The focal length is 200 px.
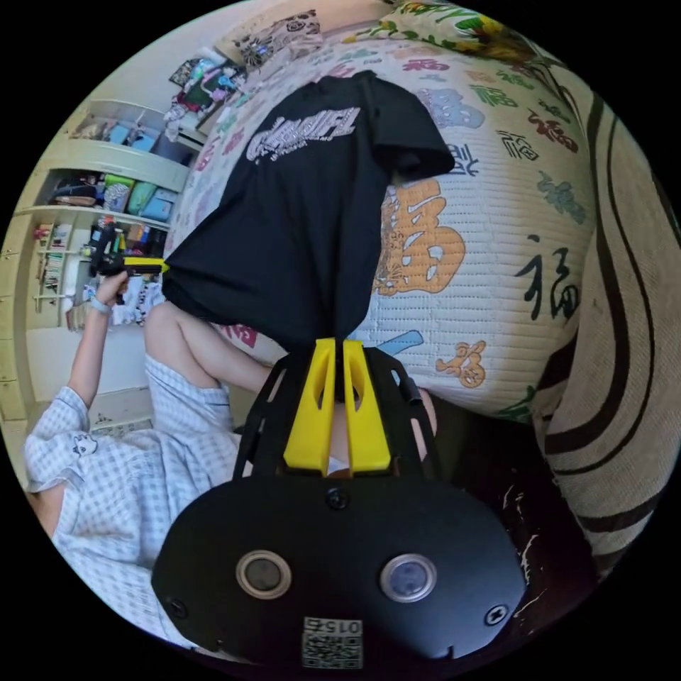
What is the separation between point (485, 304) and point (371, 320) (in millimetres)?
158

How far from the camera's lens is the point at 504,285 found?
20.3 centimetres

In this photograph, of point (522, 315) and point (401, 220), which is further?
point (401, 220)

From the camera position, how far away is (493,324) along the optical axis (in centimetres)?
21.4

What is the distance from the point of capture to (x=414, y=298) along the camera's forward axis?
0.256 metres

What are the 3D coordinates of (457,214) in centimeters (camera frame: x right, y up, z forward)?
(16.2, 19.0, 22.1)

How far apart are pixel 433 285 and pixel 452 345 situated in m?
0.084

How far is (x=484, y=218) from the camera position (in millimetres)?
204

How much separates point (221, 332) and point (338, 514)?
58.1 cm

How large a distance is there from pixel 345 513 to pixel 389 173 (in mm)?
384

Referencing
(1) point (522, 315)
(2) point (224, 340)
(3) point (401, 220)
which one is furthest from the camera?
(2) point (224, 340)

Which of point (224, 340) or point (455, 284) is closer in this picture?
point (455, 284)

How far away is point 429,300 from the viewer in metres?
0.248

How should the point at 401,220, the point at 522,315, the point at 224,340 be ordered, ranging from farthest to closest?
the point at 224,340, the point at 401,220, the point at 522,315

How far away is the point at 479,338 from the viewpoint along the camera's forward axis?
0.222 m

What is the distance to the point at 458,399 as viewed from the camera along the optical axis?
255 mm

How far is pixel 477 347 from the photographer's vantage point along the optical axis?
0.225 m

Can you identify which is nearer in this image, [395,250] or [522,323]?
[522,323]

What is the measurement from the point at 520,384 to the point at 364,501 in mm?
287

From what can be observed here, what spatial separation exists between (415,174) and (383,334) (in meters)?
0.265

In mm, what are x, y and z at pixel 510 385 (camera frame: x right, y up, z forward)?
(228, -50, 214)

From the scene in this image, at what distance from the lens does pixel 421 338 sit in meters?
0.254

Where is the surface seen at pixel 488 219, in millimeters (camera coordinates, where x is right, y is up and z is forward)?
(203, 179, 201)
